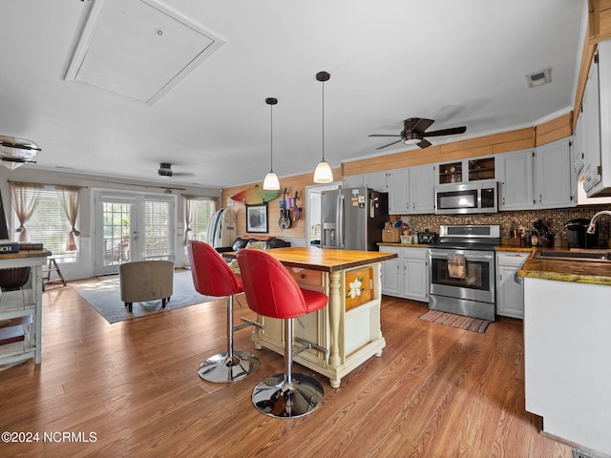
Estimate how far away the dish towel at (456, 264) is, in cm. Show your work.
Edge pixels: (456, 253), (456, 278)
Real size ≈ 32.9 cm
Size in pixels = 278 - 253 = 25 px
Focal length ≈ 280 px
Distance from the camera = focal length · real size / size in pixels = 280 · 32.9 / 25 = 368.5 cm
